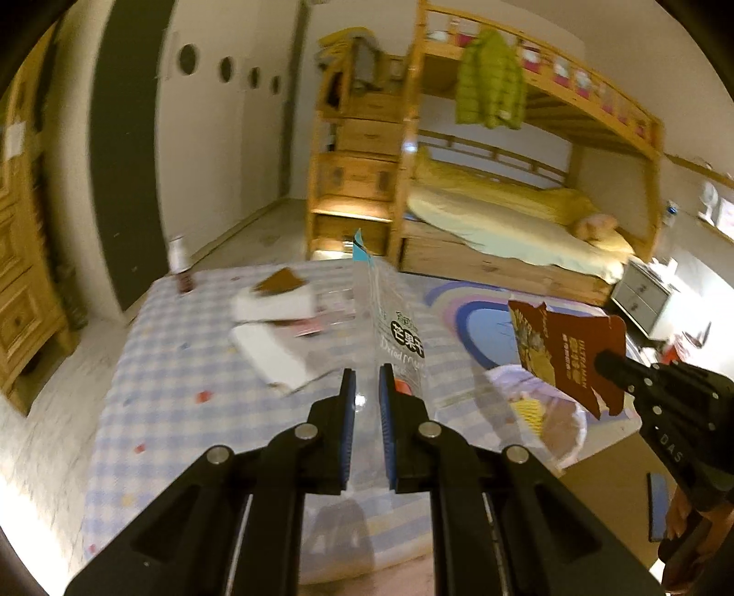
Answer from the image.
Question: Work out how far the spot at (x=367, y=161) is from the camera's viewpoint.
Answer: about 1.50 m

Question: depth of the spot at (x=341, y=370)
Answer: about 0.30 m

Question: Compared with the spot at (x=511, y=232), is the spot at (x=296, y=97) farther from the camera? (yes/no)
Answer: yes

